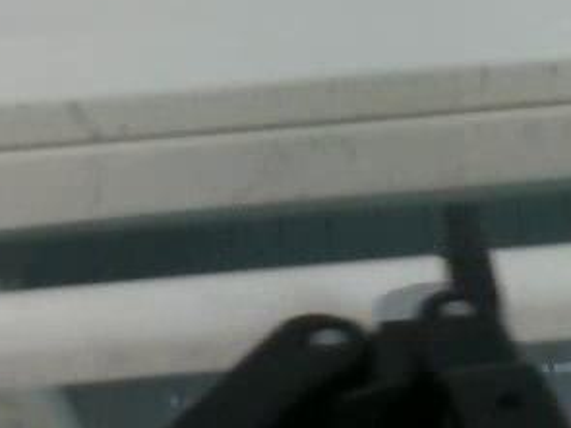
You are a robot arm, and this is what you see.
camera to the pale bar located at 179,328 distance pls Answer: 10.2 inches
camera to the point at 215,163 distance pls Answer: 11.2 inches
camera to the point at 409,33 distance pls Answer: 10.6 inches
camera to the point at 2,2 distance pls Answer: 11.5 inches
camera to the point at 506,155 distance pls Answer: 11.1 inches
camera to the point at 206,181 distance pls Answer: 11.3 inches
